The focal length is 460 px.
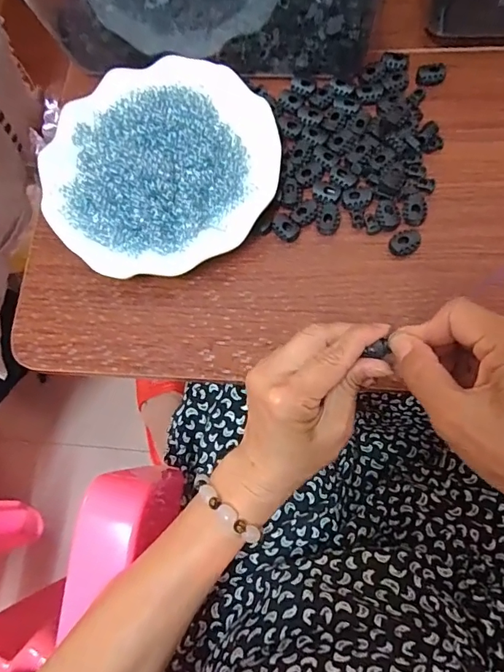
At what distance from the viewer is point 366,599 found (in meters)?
0.35

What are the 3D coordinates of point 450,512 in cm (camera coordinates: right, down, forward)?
(18.3, 16.2, 42.2)

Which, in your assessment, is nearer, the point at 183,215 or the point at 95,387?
the point at 183,215

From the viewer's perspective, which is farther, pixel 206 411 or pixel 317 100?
pixel 206 411

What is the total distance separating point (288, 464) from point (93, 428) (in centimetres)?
61.9

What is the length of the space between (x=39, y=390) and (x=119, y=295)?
2.026ft

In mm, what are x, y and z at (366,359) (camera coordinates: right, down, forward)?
(70, 15, 281)

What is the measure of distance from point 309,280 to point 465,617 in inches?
11.28

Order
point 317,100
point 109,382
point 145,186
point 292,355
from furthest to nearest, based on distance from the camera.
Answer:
point 109,382 > point 317,100 > point 145,186 > point 292,355

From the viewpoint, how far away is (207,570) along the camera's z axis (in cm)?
29.4

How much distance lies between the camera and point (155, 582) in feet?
0.96

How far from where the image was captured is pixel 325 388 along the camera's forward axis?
0.877ft

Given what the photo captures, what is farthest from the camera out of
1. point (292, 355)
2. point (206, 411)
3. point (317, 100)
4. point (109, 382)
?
point (109, 382)

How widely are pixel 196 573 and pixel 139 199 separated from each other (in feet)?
0.85

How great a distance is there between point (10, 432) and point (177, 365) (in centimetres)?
68.6

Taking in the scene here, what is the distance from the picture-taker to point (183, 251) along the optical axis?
344 mm

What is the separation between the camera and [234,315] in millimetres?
349

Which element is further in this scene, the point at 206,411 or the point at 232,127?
the point at 206,411

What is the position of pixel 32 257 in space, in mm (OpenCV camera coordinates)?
(-178, -64, 377)

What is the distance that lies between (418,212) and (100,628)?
35.7 cm

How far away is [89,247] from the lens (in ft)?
1.14

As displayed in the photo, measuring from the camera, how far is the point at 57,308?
0.36m

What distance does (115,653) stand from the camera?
281mm
